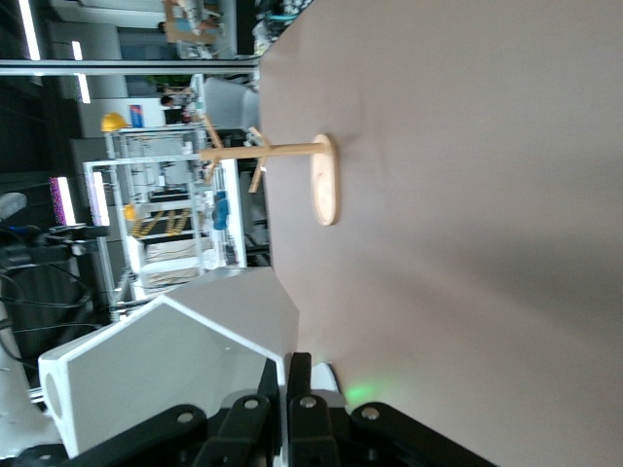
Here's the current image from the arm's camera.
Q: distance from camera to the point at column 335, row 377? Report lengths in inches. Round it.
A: Looks like 42 inches.
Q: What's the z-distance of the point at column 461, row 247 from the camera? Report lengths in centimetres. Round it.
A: Approximately 49 centimetres.
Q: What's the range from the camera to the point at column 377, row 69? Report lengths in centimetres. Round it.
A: Close to 64 centimetres.
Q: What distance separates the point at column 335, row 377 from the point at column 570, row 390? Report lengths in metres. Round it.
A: Looks like 0.76 metres.
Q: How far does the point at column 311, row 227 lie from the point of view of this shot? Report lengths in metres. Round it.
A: The depth is 1.08 metres.
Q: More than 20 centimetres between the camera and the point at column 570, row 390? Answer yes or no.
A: Yes
